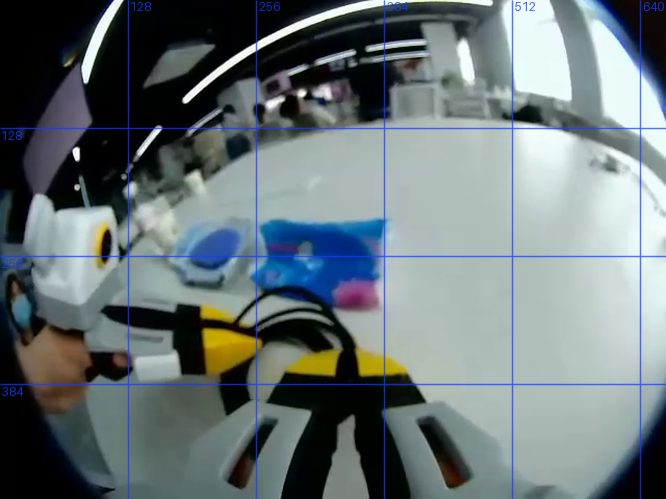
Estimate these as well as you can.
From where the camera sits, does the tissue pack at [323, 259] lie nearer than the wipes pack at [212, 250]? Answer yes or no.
yes
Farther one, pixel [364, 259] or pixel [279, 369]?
Pixel [364, 259] is deeper.
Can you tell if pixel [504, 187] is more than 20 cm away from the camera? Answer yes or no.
yes
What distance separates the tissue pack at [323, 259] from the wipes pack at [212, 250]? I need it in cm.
Looks like 18.6 cm.
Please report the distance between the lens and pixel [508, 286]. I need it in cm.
14.1 cm, roughly.
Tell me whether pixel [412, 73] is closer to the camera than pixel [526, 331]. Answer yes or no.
no
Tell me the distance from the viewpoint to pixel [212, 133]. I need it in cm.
Around 406.0 cm.
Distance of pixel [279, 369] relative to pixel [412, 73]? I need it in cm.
Around 575.1 cm.
